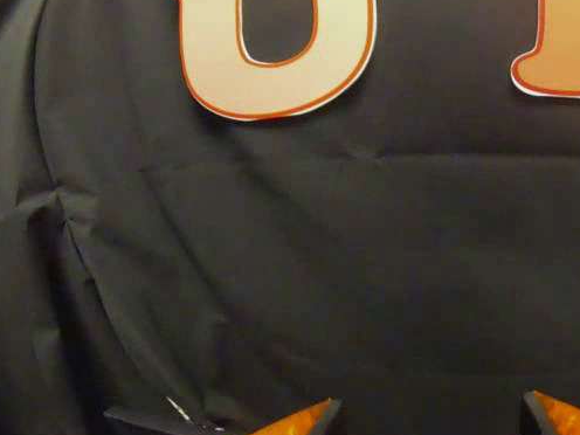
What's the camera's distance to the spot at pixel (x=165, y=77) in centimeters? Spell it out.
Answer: forty-eight centimetres
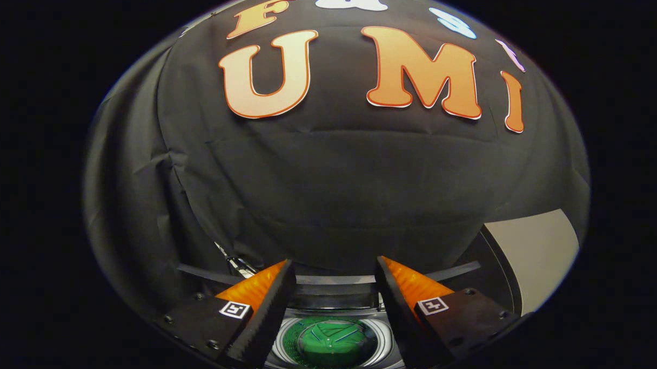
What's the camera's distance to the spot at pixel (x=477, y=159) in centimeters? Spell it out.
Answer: thirty-five centimetres
